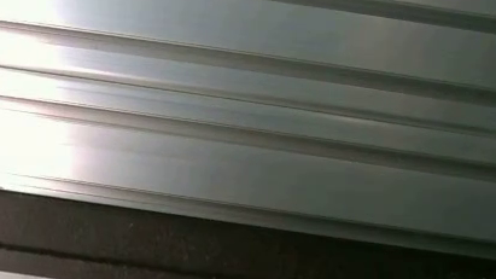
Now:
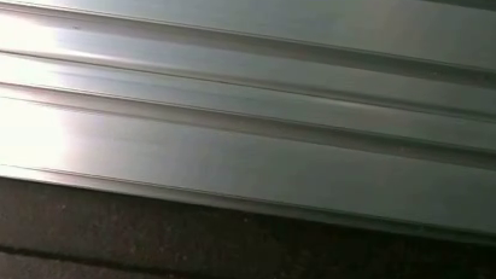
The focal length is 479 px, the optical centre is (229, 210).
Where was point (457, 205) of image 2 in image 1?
[452, 214]
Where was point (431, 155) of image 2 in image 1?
[427, 167]
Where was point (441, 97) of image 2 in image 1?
[435, 112]
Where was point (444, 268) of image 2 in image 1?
[426, 272]
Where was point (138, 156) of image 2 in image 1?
[152, 167]
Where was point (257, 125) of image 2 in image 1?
[264, 138]
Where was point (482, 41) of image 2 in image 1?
[474, 61]
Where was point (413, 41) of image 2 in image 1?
[409, 61]
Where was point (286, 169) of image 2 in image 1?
[291, 180]
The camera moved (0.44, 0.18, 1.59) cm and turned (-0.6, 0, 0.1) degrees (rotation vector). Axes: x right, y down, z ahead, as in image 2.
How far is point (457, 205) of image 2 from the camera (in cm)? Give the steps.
Same point in image 1: (452, 214)
Lens distortion: small
Without the rotation = (452, 214) rotated by (0.6, 0, -0.1) degrees = (452, 209)
Parallax in x = 452 - 457 = -5 px, too small to triangulate
Depth by eye ≈ 23.3 cm
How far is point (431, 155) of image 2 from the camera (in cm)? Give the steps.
Same point in image 1: (427, 167)
Lens distortion: small
Without the rotation = (427, 167) rotated by (0.6, 0, -0.1) degrees = (427, 162)
Parallax in y = 162 - 155 = 7 px, too small to triangulate
Depth by eye ≈ 23.4 cm
